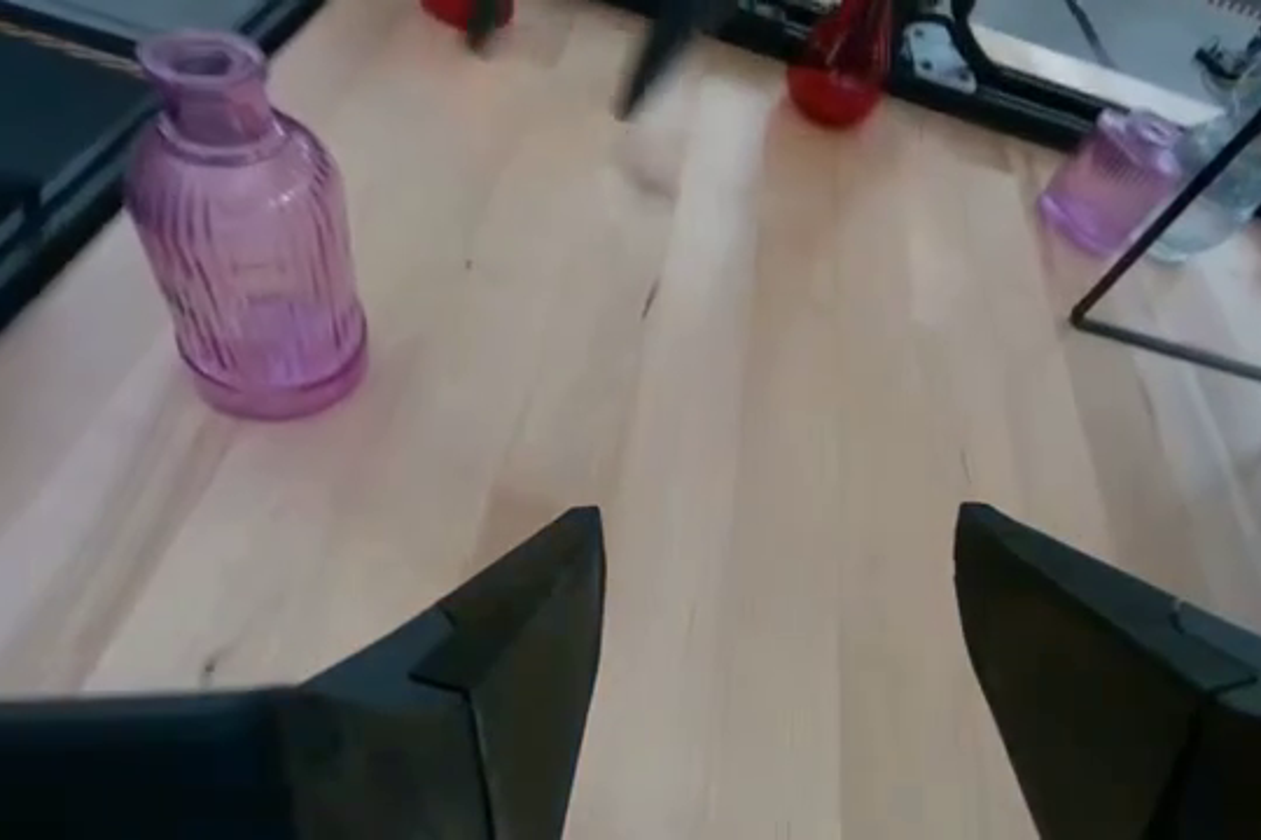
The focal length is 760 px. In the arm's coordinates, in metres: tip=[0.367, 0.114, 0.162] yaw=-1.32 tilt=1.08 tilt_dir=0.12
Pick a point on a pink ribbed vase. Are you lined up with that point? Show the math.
Pink ribbed vase: pixel (230, 183)
Where the gripper would land if lowered vertically: (605, 818)
Error right in the picture ≈ -0.136 m
Error up in the picture ≈ 0.135 m
Picture right, in the arm's axes = (cos(yaw), sin(yaw)) = (cos(-1.32), sin(-1.32)) = (0.248, -0.969)
Picture up, in the arm's axes = (-sin(yaw), cos(yaw)) = (0.969, 0.248)
Move = error right × picture right + error up × picture up = -0.136 × (0.248, -0.969) + 0.135 × (0.969, 0.248) = (0.097, 0.165) m
Goal = tip + move = (0.367, 0.114) + (0.097, 0.165) = (0.464, 0.279) m
Distance to move = √(0.097² + 0.165²) = 0.191 m
Lined up (within 0.02 m)? 0.191 ≥ 0.02, so no
